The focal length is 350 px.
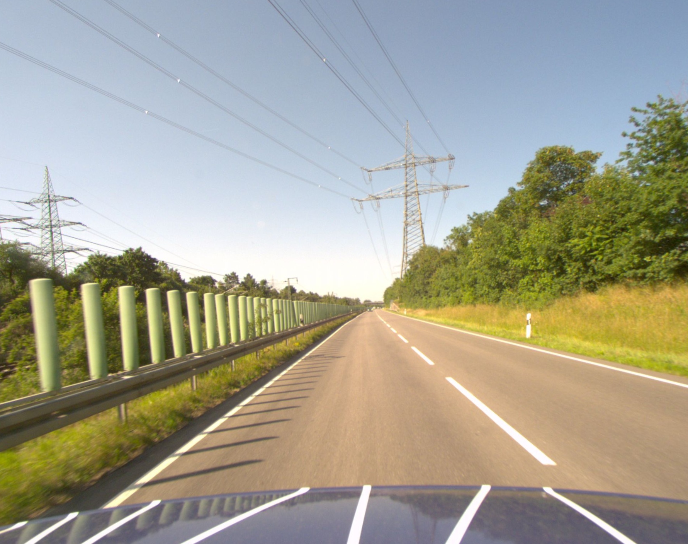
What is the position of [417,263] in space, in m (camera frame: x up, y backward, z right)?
(1.51, -65.40, 13.96)

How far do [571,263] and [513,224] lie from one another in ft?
19.8

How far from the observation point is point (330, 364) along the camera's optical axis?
34.1ft

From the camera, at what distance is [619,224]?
17.5 m

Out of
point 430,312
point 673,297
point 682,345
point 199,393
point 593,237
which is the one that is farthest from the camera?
point 430,312

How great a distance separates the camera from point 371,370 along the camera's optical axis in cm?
908

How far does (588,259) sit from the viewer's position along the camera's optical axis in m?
17.2

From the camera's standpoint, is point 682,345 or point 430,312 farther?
point 430,312

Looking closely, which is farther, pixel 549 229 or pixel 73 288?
pixel 73 288

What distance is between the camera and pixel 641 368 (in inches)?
292

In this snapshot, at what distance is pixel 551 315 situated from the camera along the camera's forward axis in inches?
676

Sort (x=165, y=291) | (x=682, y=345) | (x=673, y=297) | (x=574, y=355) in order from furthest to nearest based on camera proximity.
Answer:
(x=165, y=291) → (x=673, y=297) → (x=574, y=355) → (x=682, y=345)

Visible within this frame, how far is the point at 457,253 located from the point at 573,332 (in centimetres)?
3294

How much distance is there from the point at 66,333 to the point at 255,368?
4100 mm

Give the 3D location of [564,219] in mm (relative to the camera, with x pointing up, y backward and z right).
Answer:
(2770, -18290, 11803)

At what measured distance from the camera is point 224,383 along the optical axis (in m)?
7.54

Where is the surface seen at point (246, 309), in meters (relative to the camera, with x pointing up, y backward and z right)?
(-1.09, -10.03, -2.69)

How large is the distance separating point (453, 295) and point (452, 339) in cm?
2673

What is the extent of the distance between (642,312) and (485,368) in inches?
334

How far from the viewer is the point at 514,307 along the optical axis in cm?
2301

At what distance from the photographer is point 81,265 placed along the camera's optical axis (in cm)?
5200

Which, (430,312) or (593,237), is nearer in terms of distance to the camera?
(593,237)

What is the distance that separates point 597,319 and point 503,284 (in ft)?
42.5
